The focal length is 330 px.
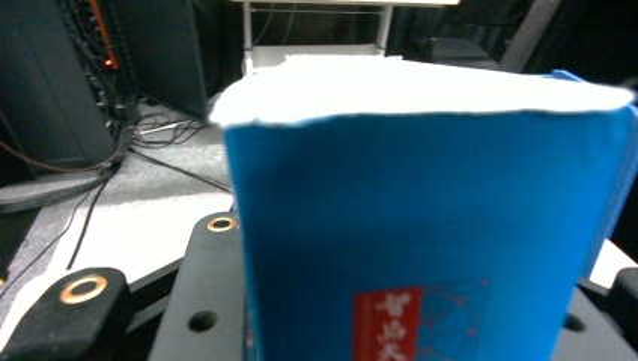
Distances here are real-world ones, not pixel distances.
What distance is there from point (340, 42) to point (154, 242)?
1.485 meters

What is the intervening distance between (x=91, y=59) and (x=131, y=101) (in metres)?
0.349

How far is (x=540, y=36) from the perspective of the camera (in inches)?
43.67

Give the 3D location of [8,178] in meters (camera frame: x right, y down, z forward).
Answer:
(-1.256, -0.011, 1.310)

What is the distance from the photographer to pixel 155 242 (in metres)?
1.203

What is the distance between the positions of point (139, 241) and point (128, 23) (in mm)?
1038

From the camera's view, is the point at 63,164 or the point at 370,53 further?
the point at 370,53

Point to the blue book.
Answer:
[422,226]

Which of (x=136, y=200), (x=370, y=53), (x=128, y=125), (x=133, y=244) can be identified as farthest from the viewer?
(x=370, y=53)

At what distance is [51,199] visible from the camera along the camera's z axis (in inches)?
51.77

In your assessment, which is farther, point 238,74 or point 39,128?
point 238,74

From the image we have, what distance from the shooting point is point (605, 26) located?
101.6 centimetres

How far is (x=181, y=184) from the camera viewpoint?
1.449m

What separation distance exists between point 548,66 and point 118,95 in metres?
1.875

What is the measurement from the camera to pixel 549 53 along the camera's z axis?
1.126 metres

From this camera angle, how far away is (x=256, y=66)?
1708 millimetres

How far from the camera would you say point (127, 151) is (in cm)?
154.0

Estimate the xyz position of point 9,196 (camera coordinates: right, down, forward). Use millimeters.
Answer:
(-1219, 61, 1278)
